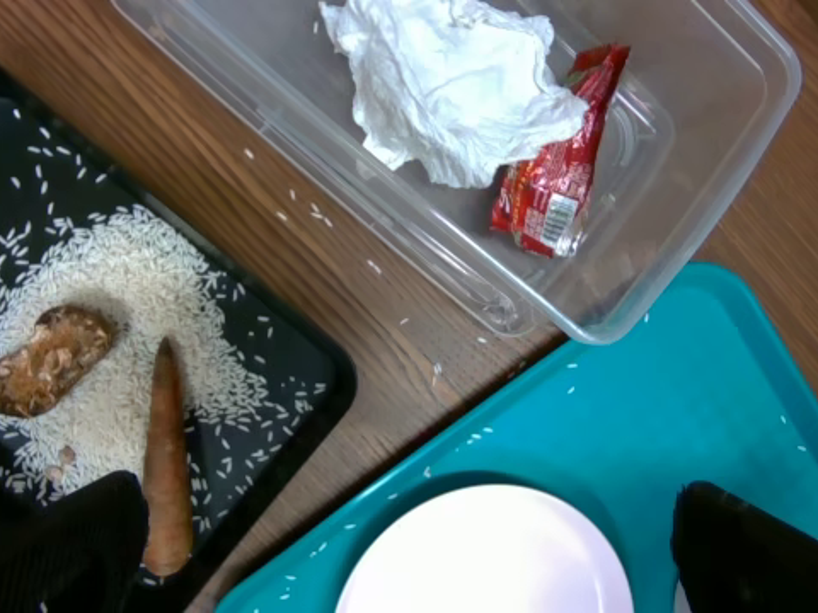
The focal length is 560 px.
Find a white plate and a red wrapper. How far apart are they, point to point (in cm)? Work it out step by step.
White plate: at (496, 550), depth: about 34.0 cm
Red wrapper: at (541, 205), depth: about 33.4 cm
Gap across the image: about 21.3 cm
Depth gap = 34.0 - 33.4 = 0.6 cm
Total distance = sqrt(gap across the image^2 + depth gap^2) = sqrt(21.3^2 + 0.6^2) = 21.3 cm
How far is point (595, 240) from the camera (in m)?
0.361
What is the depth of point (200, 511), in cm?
31.4
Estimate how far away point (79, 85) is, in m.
0.308
